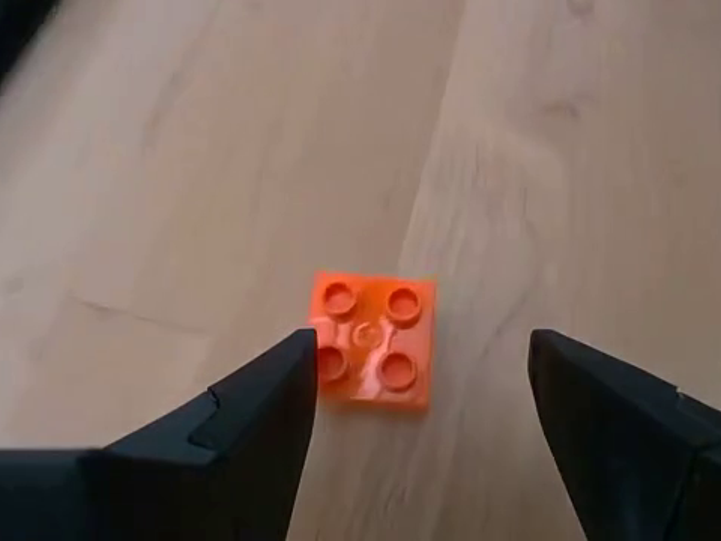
### Alignment to the orange four-stud square block seen at (x=371, y=310), two components please: lateral and vertical. (Unit: metres)
left by 0.012m / up by 0.005m

### Determine if the end effector, advanced 0.03m along its pointing direction, would still be short of the orange four-stud square block seen at (x=371, y=310). Answer yes or no.
no

